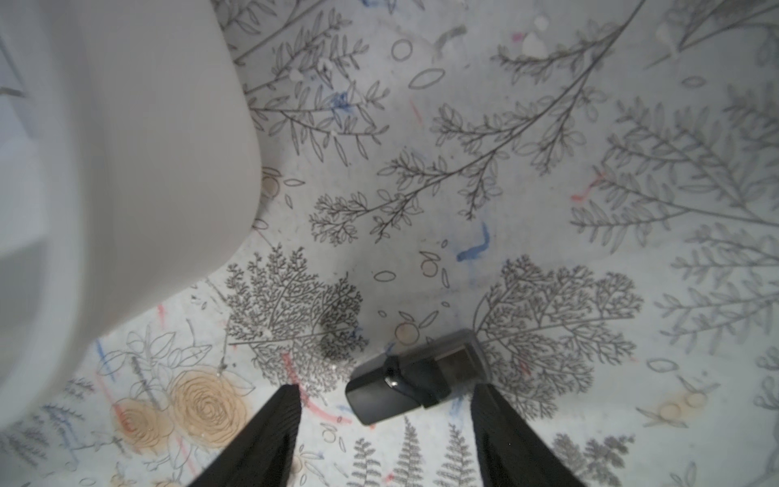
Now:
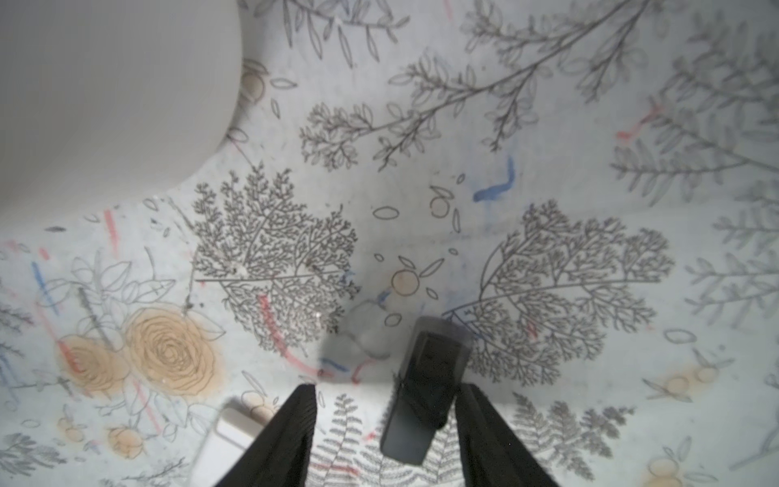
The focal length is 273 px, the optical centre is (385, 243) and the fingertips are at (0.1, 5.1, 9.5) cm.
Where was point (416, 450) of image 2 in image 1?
out of view
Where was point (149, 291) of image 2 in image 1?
[190, 356]
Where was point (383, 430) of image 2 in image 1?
[401, 471]
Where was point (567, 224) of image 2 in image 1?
[541, 274]
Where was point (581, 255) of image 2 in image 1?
[558, 299]
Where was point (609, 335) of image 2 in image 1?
[596, 369]
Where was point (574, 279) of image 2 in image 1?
[555, 320]
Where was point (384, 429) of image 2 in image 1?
[402, 470]
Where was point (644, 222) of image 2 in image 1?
[608, 267]
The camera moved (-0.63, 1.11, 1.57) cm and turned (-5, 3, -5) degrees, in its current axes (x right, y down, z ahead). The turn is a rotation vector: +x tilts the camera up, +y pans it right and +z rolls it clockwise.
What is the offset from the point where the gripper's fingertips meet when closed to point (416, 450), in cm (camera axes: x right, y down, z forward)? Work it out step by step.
Same point in image 1: out of view, so can't triangulate
Depth ≈ 9.9 cm
Right of the camera ≈ 1.1 cm
Down from the camera ≈ 7.0 cm
From the fingertips = (right, down, depth) - fingertips = (1.1, 7.0, 9.9) - (0.1, 5.1, 9.5) = (1.0, 1.9, 0.4) cm
Between the fingers? no
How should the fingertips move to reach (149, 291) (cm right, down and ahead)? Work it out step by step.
Same point in image 1: (190, 356)
Lens distortion: small, but non-square pixels can throw off triangulation
Depth ≈ 10.2 cm
Right of the camera = (x - centre x) × depth / focal length = (149 - 385) × 10.2 / 273 = -8.8 cm
Down from the camera = (y - centre y) × depth / focal length = (291 - 243) × 10.2 / 273 = 1.8 cm
From the fingertips = (right, down, depth) - fingertips = (-8.8, 1.8, 10.2) - (0.1, 5.1, 9.5) = (-8.9, -3.3, 0.7) cm
Between the fingers? no
